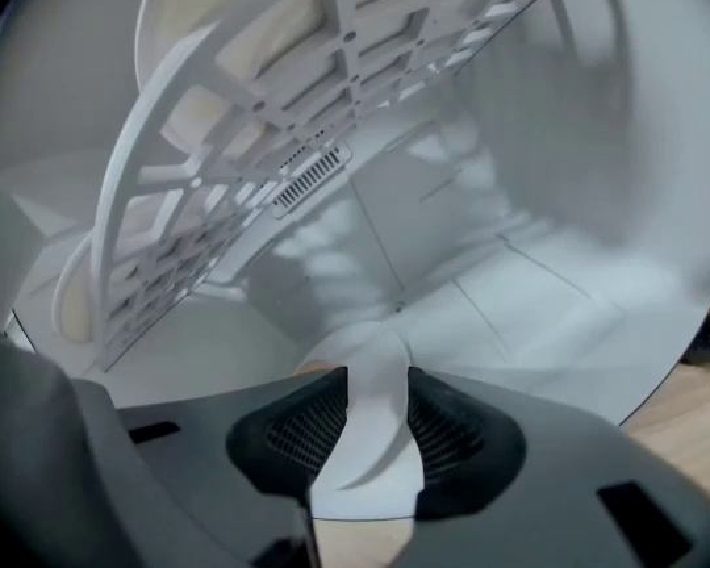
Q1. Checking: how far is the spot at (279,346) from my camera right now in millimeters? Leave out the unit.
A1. 277

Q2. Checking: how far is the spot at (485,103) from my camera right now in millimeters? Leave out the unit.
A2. 107

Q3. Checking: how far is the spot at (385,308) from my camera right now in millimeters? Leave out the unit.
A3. 230

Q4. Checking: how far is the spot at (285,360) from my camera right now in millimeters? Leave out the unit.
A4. 278

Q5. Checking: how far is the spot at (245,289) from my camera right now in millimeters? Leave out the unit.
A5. 252

